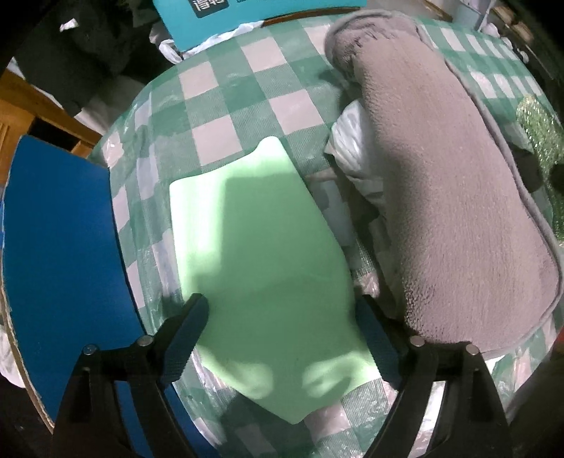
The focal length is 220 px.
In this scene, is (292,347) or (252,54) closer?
(292,347)

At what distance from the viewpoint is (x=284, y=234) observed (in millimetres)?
122

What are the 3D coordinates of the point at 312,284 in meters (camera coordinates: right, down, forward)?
(0.017, 0.026, 0.117)

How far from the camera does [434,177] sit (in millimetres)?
63

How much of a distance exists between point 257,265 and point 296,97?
0.13m

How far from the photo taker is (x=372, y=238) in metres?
0.12

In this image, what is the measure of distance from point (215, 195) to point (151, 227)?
5.3 centimetres

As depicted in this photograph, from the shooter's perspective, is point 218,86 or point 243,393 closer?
point 243,393

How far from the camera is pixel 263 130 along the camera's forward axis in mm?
139

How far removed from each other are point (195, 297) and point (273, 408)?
0.09 meters

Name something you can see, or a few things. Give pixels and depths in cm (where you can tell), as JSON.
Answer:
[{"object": "grey fleece blanket", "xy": [448, 197], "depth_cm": 6.1}, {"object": "pale green foam sheet", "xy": [261, 254], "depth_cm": 12.2}, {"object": "blue board", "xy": [60, 247]}]

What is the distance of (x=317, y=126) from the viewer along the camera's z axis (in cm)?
13.6

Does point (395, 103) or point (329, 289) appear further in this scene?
point (329, 289)

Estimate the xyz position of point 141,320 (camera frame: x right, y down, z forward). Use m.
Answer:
(-0.116, 0.069, 0.143)

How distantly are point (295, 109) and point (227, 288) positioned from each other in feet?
0.43

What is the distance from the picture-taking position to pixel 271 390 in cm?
11.2

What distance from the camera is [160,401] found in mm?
39

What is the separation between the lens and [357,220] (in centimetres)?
12.3
